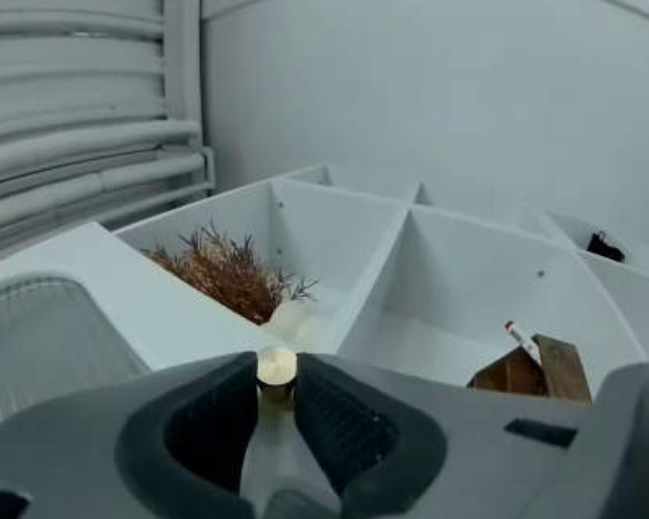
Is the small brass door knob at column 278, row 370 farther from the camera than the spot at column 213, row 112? No.
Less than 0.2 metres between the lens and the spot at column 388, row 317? No.
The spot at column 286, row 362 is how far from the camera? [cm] The camera is 11 centimetres from the spot at column 286, row 362.
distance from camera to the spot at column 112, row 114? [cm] 79 centimetres or so.
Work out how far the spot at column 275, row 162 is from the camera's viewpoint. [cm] The spot at column 275, row 162 sits about 105 centimetres away.
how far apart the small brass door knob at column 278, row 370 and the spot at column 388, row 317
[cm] Around 47 centimetres.
